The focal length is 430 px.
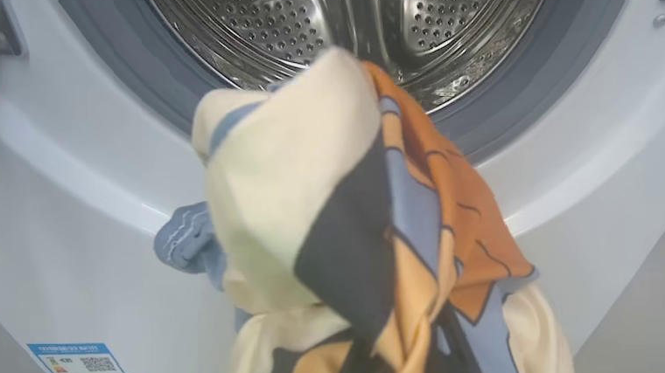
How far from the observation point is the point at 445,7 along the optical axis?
0.527 metres

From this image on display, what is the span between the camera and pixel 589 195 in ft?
1.023

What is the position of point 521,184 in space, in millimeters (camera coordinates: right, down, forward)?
(150, -2, 325)

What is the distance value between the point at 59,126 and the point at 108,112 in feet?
0.097

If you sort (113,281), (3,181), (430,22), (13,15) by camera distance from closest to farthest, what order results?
(13,15) < (3,181) < (113,281) < (430,22)

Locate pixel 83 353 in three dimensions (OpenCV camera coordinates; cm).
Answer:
(-22.0, 15.0, 41.6)

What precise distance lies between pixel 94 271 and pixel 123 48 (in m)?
0.173

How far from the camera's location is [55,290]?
1.170ft

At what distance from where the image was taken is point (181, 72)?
0.277m

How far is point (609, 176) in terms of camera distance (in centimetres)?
30.1

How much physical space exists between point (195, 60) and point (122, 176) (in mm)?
88

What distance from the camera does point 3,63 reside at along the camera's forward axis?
10.12 inches

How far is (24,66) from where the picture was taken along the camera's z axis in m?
0.259

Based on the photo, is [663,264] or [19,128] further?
[663,264]

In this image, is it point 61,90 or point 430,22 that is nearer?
point 61,90

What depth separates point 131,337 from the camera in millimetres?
401

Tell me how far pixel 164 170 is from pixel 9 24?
0.107m

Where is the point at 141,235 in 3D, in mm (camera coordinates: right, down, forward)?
(-128, 34, 321)

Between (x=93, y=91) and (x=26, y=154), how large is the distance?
0.057 meters

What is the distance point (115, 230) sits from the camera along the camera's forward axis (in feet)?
1.044

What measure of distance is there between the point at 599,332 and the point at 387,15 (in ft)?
1.691

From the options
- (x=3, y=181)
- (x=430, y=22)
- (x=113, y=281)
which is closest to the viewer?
(x=3, y=181)
